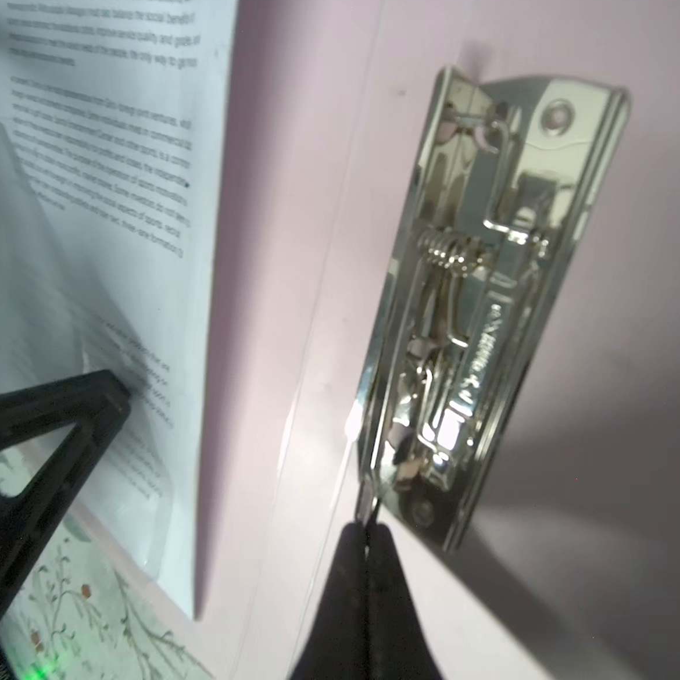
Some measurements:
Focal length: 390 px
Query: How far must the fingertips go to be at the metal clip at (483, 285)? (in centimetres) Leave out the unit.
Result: 6.4
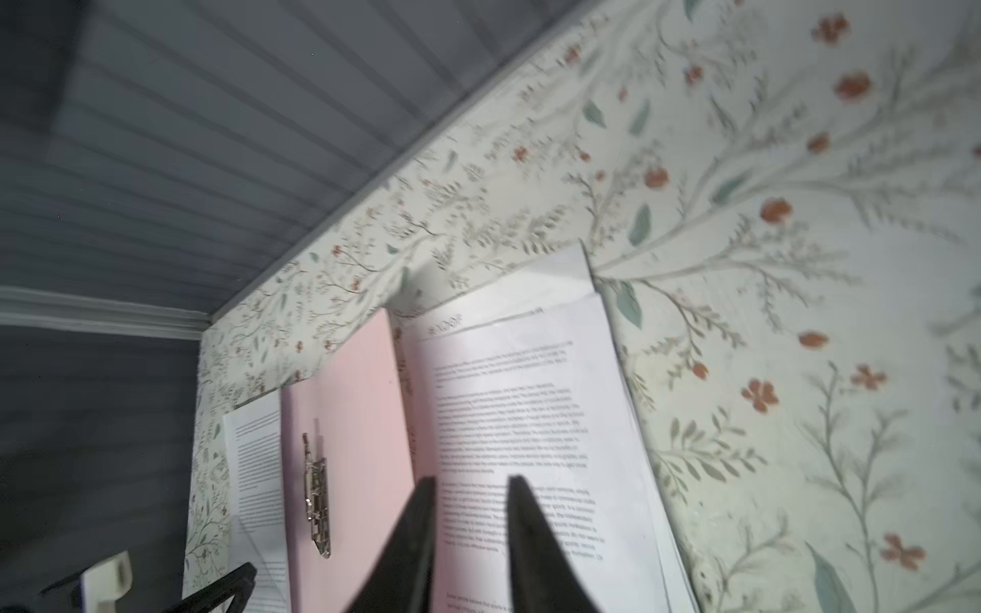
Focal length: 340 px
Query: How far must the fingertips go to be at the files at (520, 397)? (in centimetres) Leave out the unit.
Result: 20.3
